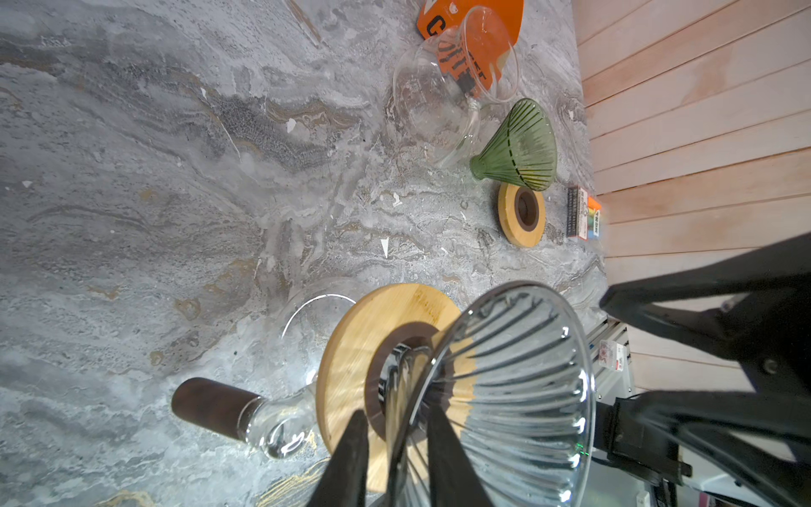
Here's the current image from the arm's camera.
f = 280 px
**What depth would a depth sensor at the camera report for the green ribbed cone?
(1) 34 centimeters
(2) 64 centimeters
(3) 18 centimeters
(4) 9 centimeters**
(1)

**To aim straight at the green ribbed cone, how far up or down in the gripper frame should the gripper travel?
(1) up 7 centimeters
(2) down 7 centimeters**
(1)

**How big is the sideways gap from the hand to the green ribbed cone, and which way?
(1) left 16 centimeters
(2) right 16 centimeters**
(2)

